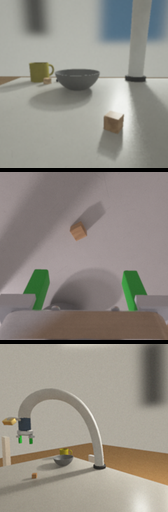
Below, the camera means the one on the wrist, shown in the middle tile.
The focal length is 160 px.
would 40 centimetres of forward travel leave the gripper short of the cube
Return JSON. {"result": false}
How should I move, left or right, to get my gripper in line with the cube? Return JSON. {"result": "left"}
